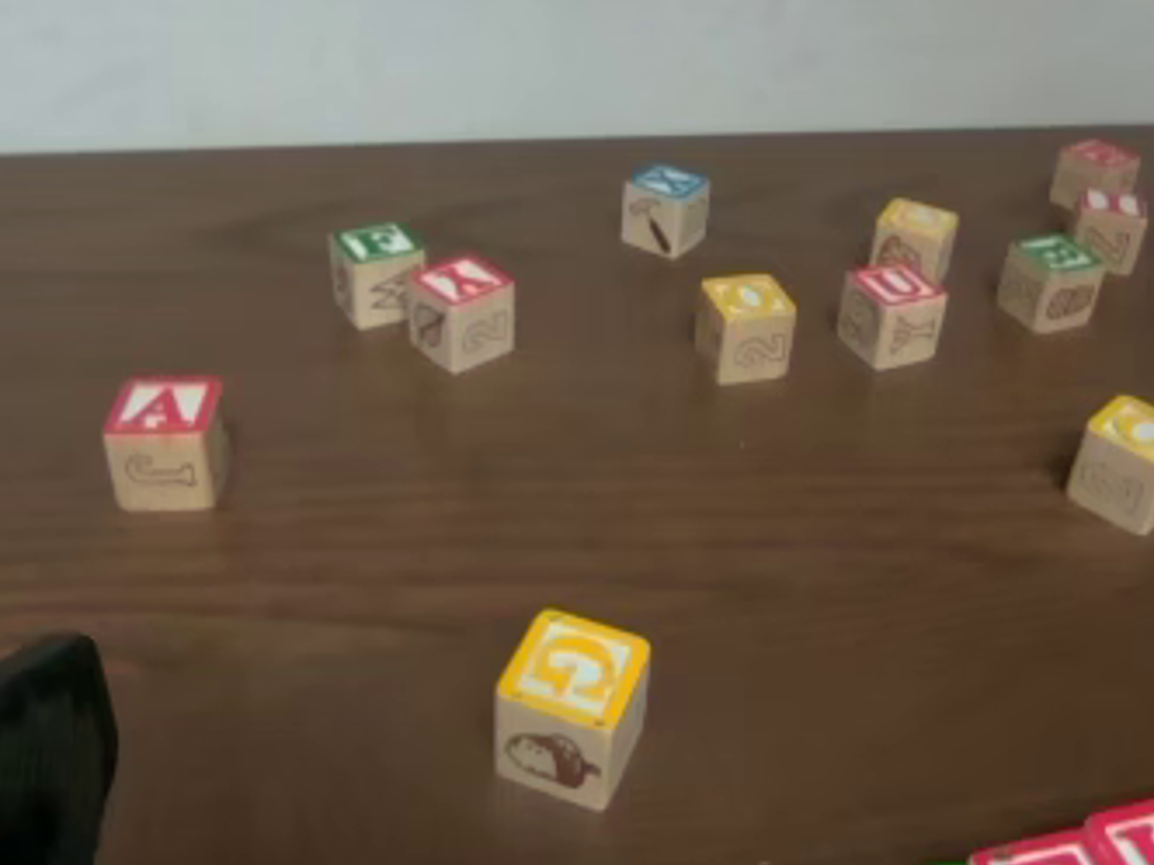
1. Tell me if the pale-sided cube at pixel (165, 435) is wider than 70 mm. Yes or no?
no
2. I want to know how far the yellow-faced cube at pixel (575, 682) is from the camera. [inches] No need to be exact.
The range from the camera to the yellow-faced cube at pixel (575, 682) is 11 in.
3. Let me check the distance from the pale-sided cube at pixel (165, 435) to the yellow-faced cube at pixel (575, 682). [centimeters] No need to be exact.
The distance separating the pale-sided cube at pixel (165, 435) and the yellow-faced cube at pixel (575, 682) is roughly 15 cm.
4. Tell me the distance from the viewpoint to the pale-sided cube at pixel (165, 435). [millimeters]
In this image, the depth of the pale-sided cube at pixel (165, 435) is roughly 337 mm.
